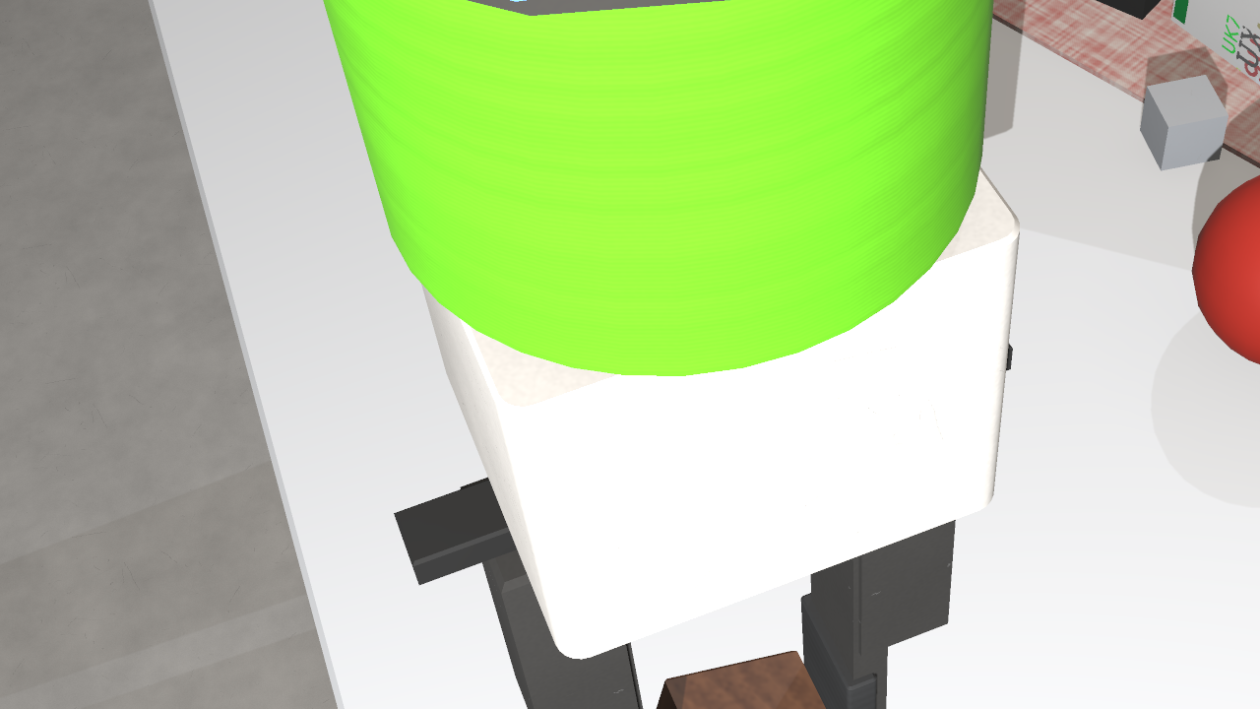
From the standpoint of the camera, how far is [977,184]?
0.724 ft

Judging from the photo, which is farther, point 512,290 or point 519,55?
point 512,290

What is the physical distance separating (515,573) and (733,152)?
10.6cm

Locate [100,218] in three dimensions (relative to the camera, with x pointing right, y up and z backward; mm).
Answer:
(-487, 125, -1690)

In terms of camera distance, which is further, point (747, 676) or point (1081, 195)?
point (1081, 195)

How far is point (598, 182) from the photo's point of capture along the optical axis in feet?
0.590

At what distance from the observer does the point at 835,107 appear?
17.7cm

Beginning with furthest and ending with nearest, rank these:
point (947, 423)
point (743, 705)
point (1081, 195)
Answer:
point (1081, 195) > point (743, 705) > point (947, 423)

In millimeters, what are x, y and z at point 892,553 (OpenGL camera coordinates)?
(42, -32, -297)

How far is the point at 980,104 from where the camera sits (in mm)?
204

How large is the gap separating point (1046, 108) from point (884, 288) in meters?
0.466

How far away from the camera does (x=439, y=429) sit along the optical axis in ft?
1.914

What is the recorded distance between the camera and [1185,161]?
0.618 metres

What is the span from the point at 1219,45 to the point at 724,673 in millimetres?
390

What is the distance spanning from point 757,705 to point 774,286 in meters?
0.172

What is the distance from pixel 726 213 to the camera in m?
0.183

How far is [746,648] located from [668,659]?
0.022 metres

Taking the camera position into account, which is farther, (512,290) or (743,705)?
(743,705)

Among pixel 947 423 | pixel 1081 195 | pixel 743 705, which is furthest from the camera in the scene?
pixel 1081 195

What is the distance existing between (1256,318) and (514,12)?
41.7cm

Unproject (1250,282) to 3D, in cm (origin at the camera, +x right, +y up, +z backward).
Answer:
(18.0, 2.1, -53.2)

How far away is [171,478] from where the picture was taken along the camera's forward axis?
1.491 m

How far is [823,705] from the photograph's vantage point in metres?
0.351
